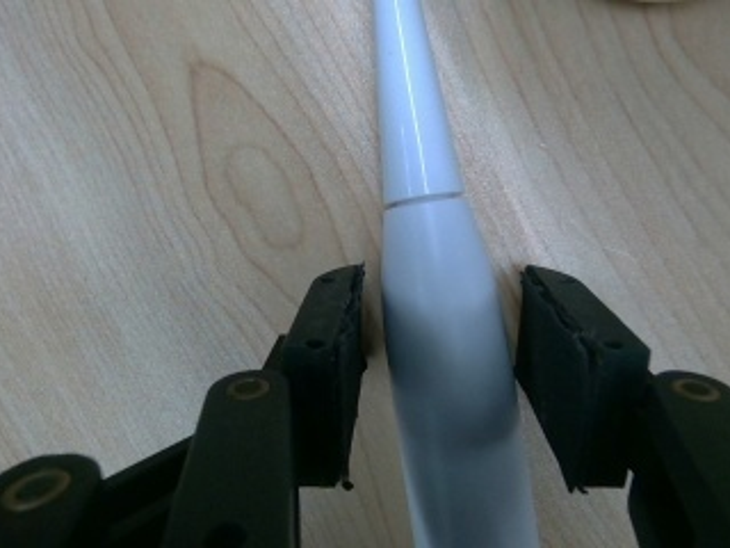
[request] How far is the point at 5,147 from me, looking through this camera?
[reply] 4.5 in.
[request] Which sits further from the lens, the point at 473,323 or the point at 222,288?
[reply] The point at 222,288.
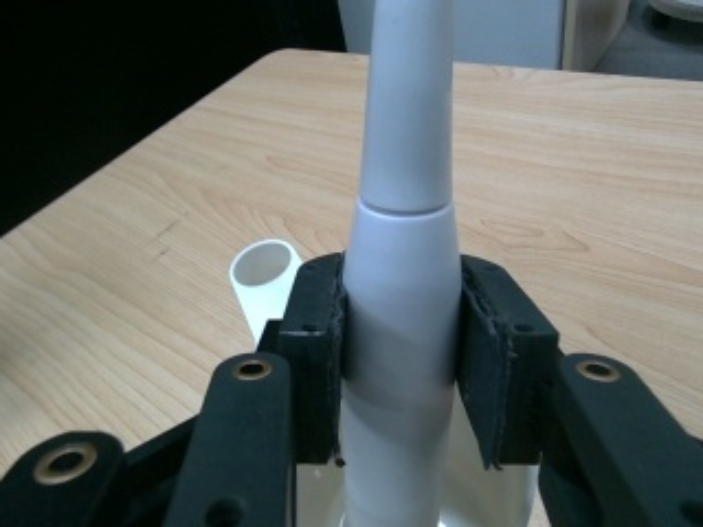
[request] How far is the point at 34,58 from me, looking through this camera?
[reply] 37.5 in.
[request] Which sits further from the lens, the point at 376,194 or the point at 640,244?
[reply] The point at 640,244.
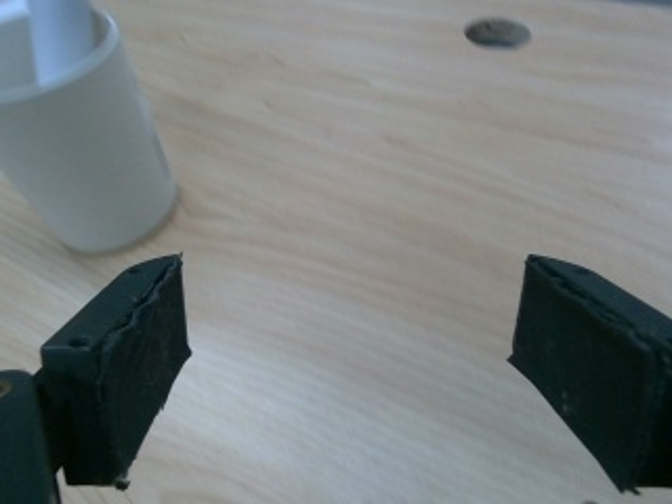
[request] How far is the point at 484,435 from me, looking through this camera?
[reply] 6.8 in.
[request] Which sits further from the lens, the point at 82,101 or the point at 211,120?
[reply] The point at 211,120.
